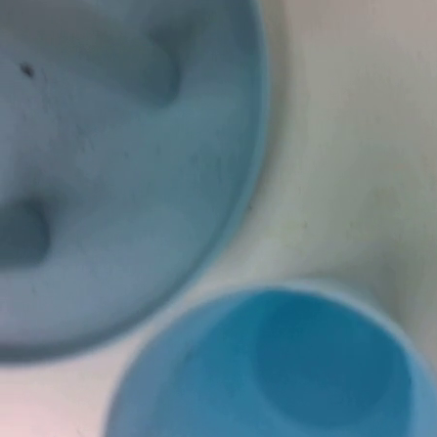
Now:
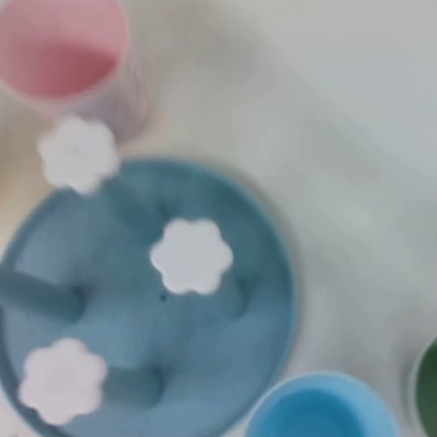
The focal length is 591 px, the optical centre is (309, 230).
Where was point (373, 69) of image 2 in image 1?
out of view
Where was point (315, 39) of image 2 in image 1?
out of view
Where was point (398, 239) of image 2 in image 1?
out of view
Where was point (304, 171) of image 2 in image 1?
out of view
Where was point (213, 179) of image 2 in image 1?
out of view
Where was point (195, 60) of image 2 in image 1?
out of view
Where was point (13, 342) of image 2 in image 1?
out of view
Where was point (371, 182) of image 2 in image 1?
out of view
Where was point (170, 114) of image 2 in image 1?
out of view
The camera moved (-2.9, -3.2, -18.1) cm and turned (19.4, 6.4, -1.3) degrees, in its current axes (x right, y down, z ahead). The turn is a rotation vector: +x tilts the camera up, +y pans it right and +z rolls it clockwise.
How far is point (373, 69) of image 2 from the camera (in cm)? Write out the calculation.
Match in image 1: out of view, so can't triangulate
Depth ≈ 45.5 cm
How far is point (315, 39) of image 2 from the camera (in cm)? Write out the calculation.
Match in image 1: out of view, so can't triangulate
Depth ≈ 45.7 cm
